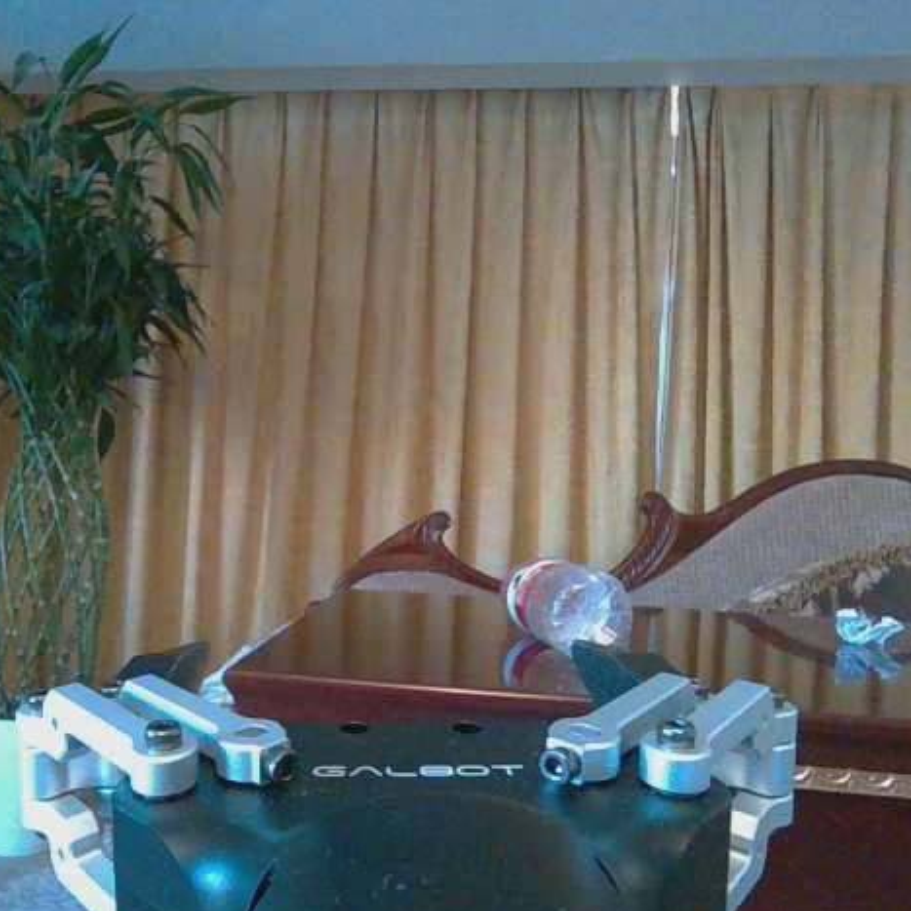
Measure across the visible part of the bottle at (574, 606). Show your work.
Real span ≈ 9.3 cm
Edge pixels: (508, 606), (631, 606)
Apparent span = 631 - 508 = 123 px
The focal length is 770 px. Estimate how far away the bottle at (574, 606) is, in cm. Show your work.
Depth = focal length * real span / apparent span = 770 * 9.3 / 123 = 58.2 cm
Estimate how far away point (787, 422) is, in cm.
248.1
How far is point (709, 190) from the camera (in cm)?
252.7
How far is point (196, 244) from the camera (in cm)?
266.6
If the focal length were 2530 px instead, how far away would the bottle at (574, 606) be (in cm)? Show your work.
Depth = focal length * real span / apparent span = 2530 * 9.3 / 123 = 191.3 cm
